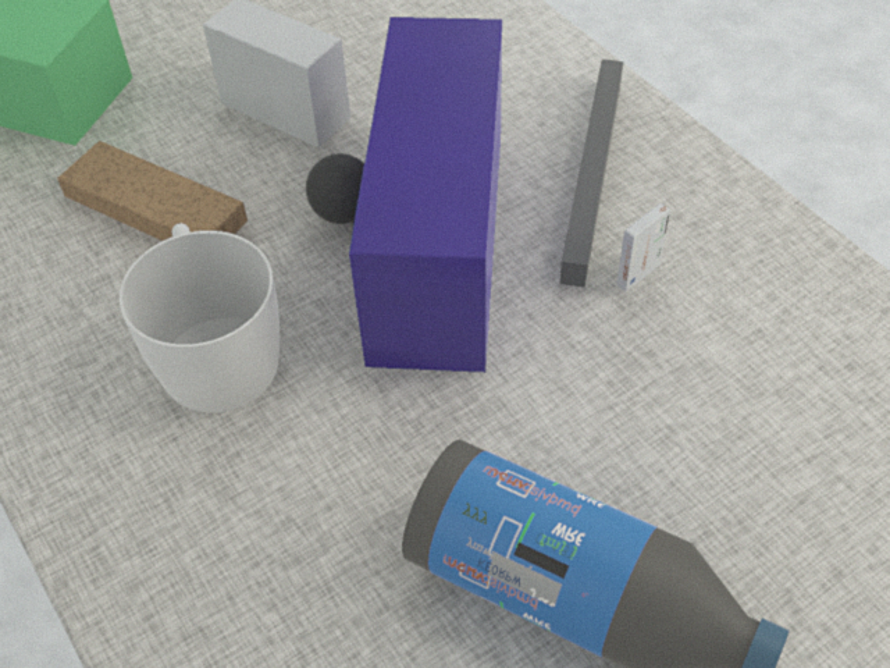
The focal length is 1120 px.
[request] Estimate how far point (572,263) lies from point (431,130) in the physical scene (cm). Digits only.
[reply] 11.9
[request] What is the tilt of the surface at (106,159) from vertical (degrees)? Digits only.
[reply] 90
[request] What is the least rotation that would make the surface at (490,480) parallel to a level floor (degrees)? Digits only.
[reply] 10
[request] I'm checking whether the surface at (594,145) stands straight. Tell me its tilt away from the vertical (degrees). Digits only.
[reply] 90
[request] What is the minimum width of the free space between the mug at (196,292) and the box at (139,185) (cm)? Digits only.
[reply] 2.0
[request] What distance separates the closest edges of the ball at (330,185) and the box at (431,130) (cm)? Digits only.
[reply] 0.6
